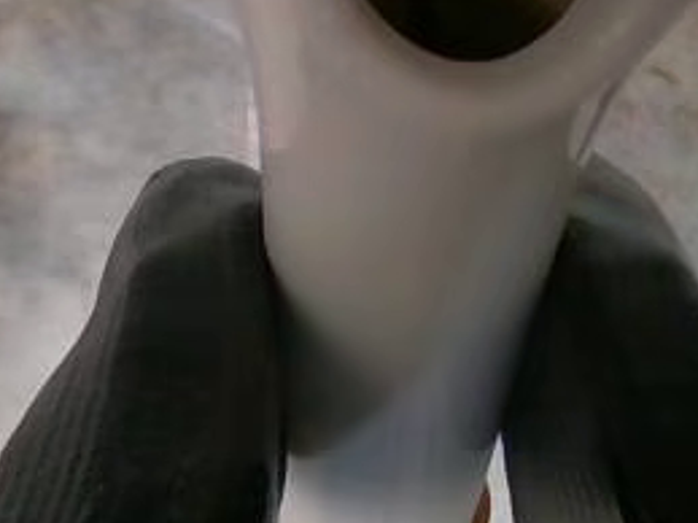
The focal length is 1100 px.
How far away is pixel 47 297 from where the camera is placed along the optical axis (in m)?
0.71

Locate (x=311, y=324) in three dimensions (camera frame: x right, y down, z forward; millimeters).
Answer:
(-3, 4, 79)

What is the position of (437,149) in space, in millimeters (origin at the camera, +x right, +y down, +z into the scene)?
(5, -7, 64)

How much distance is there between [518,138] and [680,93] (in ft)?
2.02

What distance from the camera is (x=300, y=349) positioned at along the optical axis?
0.08m

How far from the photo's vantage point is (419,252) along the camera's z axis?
70 mm

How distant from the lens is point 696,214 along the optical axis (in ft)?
2.14

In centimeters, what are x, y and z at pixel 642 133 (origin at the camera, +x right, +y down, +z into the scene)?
(17.2, -7.6, 64.8)

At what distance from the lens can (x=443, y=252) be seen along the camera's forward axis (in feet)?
0.23

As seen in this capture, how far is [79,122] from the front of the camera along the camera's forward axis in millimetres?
683

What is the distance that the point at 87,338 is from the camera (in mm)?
72

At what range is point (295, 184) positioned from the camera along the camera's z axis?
2.75 inches

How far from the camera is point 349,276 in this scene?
0.07 m
